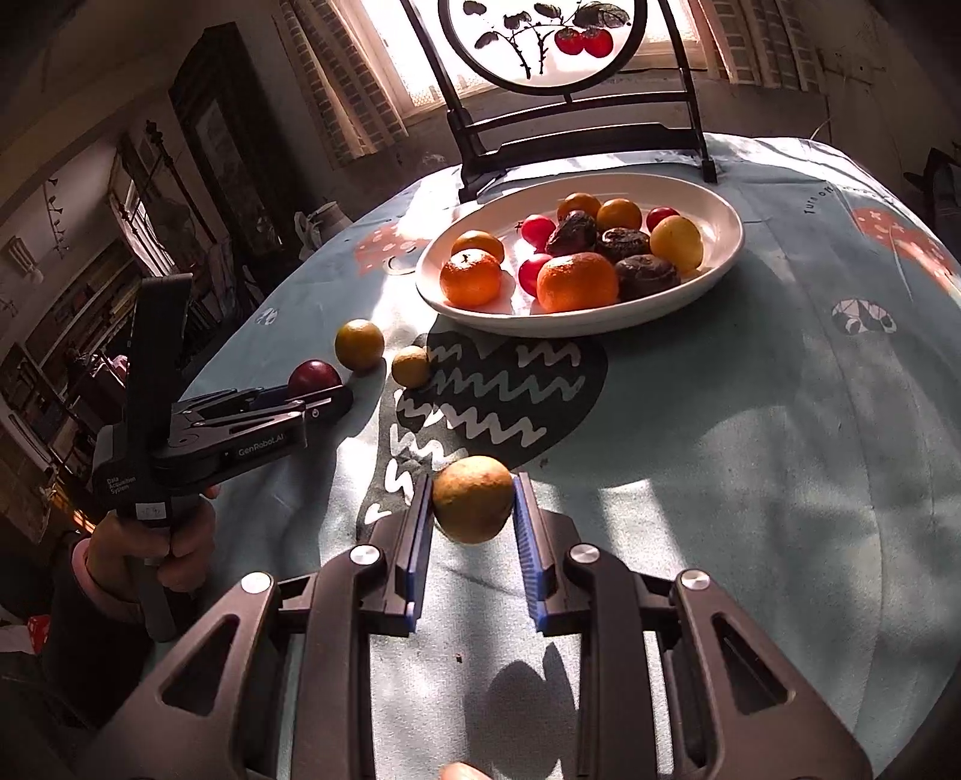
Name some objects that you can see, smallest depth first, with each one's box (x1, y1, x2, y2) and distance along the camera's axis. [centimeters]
dark brown dried mushroom: [614, 254, 681, 302]; 18.4 cm
dark brown dried mushroom: [596, 227, 650, 263]; 22.1 cm
red cherry tomato: [518, 253, 553, 298]; 22.9 cm
dark brown dried mushroom: [545, 211, 597, 257]; 23.2 cm
red cherry tomato: [646, 206, 678, 232]; 23.2 cm
white oval plate: [415, 173, 744, 338]; 23.9 cm
red cherry tomato: [518, 215, 556, 253]; 27.6 cm
black metal stand: [400, 0, 717, 202]; 49.6 cm

